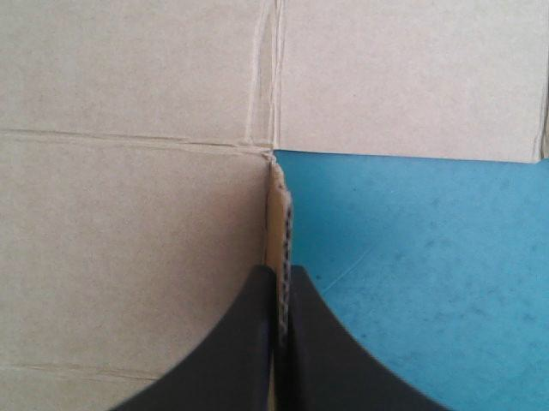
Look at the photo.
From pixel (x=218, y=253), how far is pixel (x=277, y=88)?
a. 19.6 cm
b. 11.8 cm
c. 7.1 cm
c
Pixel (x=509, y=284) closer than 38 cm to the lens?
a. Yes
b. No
a
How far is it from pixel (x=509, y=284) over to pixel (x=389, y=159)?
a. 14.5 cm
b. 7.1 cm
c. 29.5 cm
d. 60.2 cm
b
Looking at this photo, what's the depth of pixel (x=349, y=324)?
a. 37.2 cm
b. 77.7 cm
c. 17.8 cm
c
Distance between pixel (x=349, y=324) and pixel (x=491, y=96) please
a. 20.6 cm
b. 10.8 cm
b
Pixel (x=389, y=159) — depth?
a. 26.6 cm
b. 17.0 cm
b
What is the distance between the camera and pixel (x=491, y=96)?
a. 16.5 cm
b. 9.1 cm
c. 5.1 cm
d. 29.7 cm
a
